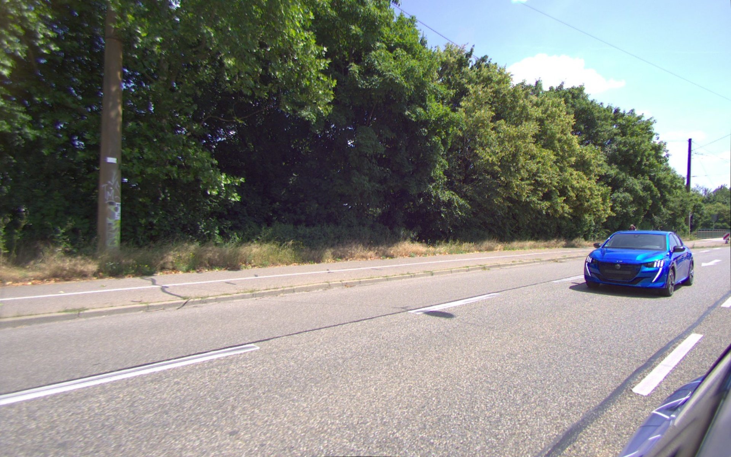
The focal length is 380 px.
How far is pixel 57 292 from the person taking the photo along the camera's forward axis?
291 inches

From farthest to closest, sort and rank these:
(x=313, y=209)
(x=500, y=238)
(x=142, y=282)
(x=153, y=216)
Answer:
1. (x=500, y=238)
2. (x=313, y=209)
3. (x=153, y=216)
4. (x=142, y=282)

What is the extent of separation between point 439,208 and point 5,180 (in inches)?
620

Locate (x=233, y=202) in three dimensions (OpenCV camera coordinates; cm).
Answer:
(-484, -79, 1435)

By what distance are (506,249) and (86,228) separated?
1873 cm

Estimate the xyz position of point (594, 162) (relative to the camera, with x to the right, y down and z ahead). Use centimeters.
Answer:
(1704, -429, 2748)

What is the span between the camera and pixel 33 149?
10.1 m

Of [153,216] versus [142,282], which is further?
[153,216]

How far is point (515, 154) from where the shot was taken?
66.1 ft

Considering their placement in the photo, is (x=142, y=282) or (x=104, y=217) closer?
(x=142, y=282)

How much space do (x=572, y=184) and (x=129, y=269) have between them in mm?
25774

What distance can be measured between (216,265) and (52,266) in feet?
12.2

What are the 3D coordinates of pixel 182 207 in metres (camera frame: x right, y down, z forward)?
(-5.77, -0.51, 12.23)

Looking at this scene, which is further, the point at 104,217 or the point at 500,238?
the point at 500,238

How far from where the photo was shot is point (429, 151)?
15271mm

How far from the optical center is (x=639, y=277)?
851 cm

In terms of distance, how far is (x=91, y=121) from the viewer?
10768 mm

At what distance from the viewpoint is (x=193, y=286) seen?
8.37 metres

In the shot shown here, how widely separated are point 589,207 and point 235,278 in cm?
2611

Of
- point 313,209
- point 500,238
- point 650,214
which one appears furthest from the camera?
point 650,214

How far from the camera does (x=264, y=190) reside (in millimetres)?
16516

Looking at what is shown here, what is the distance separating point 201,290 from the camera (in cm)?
805

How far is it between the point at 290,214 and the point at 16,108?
9023 mm
